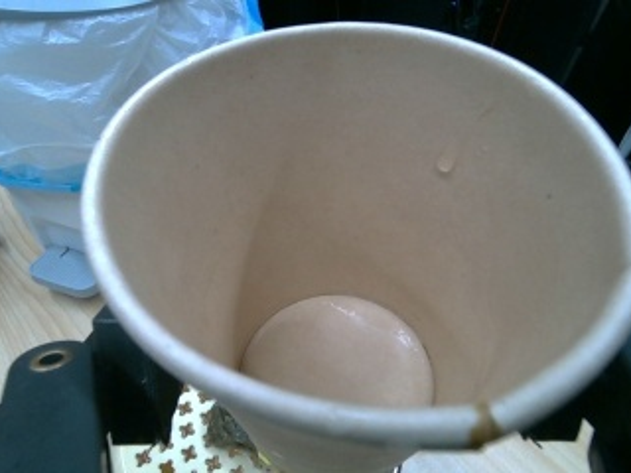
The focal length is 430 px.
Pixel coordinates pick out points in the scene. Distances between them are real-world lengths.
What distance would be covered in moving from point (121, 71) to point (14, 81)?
0.060 metres

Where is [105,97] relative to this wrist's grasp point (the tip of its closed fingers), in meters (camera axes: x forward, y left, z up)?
(0.137, 0.128, 0.090)

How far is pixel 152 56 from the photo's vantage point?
0.255 metres

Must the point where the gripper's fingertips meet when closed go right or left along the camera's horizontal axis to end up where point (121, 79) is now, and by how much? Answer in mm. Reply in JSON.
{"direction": "left", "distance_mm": 118}

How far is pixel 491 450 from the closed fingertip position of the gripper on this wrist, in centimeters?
28.0

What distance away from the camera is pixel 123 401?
6.9cm

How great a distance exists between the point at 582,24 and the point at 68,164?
5.354 feet

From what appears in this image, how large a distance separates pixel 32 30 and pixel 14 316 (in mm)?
251

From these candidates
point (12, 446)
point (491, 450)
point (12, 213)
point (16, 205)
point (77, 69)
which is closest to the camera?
point (12, 446)

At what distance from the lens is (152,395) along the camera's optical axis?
6.9cm

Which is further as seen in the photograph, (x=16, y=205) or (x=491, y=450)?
(x=16, y=205)

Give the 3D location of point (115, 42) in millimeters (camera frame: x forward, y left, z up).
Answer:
(235, 113, 110)

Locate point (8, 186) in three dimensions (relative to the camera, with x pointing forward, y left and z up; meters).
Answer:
(0.296, 0.223, 0.037)

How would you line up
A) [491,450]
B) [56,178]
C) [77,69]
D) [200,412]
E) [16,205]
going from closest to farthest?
1. [200,412]
2. [77,69]
3. [56,178]
4. [491,450]
5. [16,205]

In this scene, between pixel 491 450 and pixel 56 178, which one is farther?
pixel 491 450

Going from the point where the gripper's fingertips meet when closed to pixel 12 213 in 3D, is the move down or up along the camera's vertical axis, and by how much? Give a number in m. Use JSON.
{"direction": "up", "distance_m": 0.031}

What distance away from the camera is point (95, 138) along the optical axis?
261 mm

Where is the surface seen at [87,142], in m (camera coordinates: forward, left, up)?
(0.263, 0.145, 0.060)

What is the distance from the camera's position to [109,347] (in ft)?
0.224

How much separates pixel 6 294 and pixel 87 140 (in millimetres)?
207

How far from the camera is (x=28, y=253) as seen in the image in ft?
1.336

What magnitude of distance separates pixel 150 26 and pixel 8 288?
0.927 ft

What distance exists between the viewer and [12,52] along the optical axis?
22.5 centimetres

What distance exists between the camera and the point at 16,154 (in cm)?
27.1

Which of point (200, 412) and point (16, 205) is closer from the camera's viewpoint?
point (200, 412)

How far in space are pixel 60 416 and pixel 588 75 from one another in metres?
1.869

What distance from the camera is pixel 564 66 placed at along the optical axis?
147.5 cm
